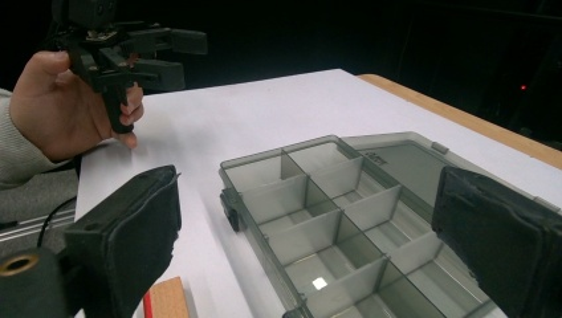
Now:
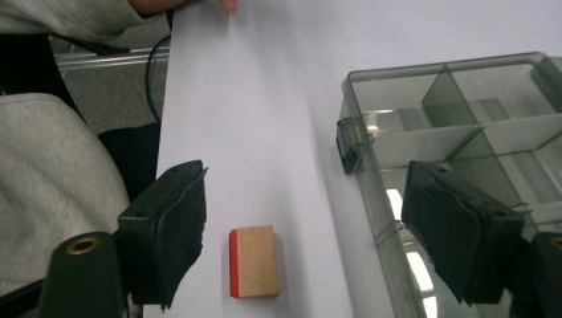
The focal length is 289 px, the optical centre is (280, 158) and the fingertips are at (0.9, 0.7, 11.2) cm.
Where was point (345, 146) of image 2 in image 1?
[227, 207]
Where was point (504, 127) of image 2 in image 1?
[323, 174]
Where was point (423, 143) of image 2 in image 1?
[279, 195]
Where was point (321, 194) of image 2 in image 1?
[219, 251]
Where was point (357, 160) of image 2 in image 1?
[237, 216]
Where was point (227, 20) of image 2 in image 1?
[130, 154]
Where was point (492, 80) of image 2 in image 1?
[317, 155]
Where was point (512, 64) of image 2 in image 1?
[322, 143]
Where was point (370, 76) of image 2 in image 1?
[236, 163]
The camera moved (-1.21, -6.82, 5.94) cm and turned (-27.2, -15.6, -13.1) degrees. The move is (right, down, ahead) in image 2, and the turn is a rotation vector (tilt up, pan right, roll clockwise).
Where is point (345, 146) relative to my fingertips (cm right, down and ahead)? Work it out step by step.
Match in image 1: (227, 207)
Lens distortion: small
Without the rotation = (227, 207) rotated by (27.2, 15.6, 13.1) degrees = (313, 63)
Parallax in y = 63 - 146 = -83 px
Pixels from centre = 63 - 158 = -95 px
Depth = (focal length * move down - pixels from centre * move ahead) / parallax = (289 * (-6.82) - (-95) * 5.94) / (-83) = (-1970.98 - (-564.3)) / (-83) = -1406.68 / (-83) = 16.9 cm
Right of the camera = (x - centre x) * depth / focal length = (345 - 280) * 16.9 / 289 = 3.8 cm
Down from the camera = (y - centre y) * depth / focal length = (146 - 158) * 16.9 / 289 = -0.7 cm
From the fingertips = (right, down, depth) - fingertips = (3.8, -0.7, 16.9) - (0.9, 0.7, 11.2) = (2.9, -1.4, 5.7) cm
If I closed now, would that point be between the fingertips? no
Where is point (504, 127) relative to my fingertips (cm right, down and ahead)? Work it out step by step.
Match in image 1: (323, 174)
Lens distortion: small
Without the rotation = (323, 174) rotated by (27.2, 15.6, 13.1) degrees = (430, 47)
Parallax in y = 47 - 127 = -80 px
Pixels from centre = 47 - 158 = -111 px
Depth = (focal length * move down - pixels from centre * move ahead) / parallax = (289 * (-6.82) - (-111) * 5.94) / (-80) = (-1970.98 - (-659.34)) / (-80) = -1311.64 / (-80) = 16.4 cm
Right of the camera = (x - centre x) * depth / focal length = (504 - 280) * 16.4 / 289 = 12.7 cm
Down from the camera = (y - centre y) * depth / focal length = (127 - 158) * 16.4 / 289 = -1.8 cm
From the fingertips = (right, down, depth) - fingertips = (12.7, -1.8, 16.4) - (0.9, 0.7, 11.2) = (11.8, -2.5, 5.2) cm
If I closed now, would that point be between the fingertips? no
